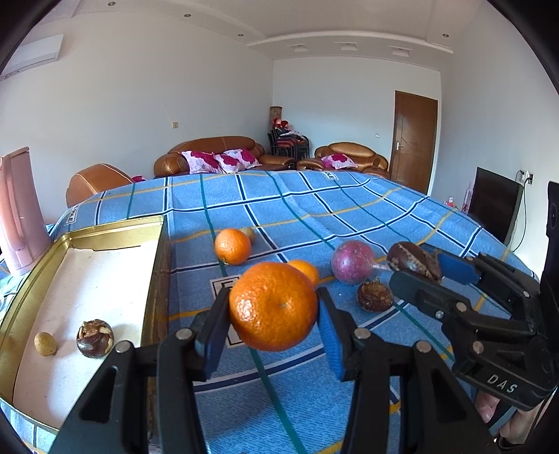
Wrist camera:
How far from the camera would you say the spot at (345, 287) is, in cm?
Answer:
22.8 cm
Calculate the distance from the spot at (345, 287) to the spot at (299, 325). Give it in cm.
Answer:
15.2 cm
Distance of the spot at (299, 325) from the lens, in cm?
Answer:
9.4 cm
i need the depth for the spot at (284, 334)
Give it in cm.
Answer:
9.1 cm
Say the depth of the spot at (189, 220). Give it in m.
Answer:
0.343 m
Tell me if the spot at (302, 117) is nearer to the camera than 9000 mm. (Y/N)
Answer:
Y
